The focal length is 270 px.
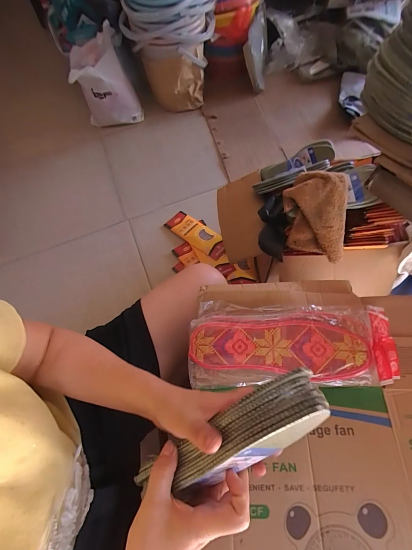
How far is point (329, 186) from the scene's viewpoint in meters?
0.595

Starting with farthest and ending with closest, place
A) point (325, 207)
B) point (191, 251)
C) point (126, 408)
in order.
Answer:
point (191, 251), point (325, 207), point (126, 408)

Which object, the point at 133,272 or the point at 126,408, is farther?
the point at 133,272

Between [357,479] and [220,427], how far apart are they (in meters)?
0.232

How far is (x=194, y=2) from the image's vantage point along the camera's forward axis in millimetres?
1019

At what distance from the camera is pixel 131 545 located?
24.4 centimetres

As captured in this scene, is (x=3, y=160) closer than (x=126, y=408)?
No

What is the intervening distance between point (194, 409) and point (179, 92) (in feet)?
4.796

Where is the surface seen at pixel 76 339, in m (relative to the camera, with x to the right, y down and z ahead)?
(-0.184, 0.092, 0.375)

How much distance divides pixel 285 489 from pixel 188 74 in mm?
1533

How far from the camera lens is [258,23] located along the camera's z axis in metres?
1.320

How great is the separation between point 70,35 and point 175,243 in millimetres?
1106

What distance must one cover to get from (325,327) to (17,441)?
38.7cm

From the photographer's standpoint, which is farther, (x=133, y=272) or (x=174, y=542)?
(x=133, y=272)

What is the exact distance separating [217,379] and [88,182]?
1273mm

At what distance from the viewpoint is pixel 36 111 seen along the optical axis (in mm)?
1318

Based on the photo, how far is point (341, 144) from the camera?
131.1cm

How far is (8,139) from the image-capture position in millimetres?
1349

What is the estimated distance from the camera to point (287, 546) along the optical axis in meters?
0.315

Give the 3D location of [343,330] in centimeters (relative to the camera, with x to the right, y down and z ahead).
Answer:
(20.2, 8.2, 39.0)

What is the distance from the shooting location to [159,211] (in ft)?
3.905

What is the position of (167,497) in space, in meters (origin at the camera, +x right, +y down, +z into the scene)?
(-0.037, 0.214, 0.256)

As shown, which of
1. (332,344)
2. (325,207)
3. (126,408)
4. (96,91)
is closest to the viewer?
(126,408)
